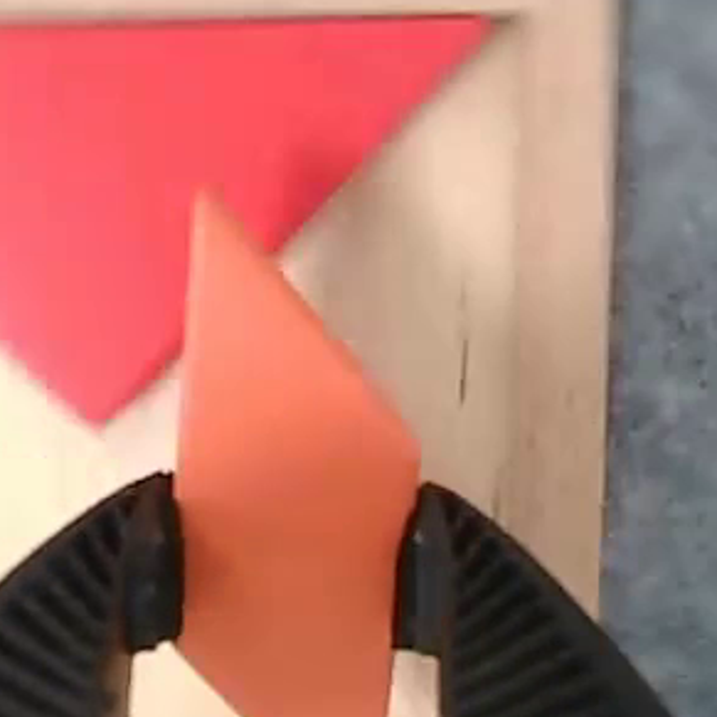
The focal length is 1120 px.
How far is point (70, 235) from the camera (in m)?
0.133
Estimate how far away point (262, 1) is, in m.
0.131
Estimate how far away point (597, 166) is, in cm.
13.4
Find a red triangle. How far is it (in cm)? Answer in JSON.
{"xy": [30, 161], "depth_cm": 13.3}
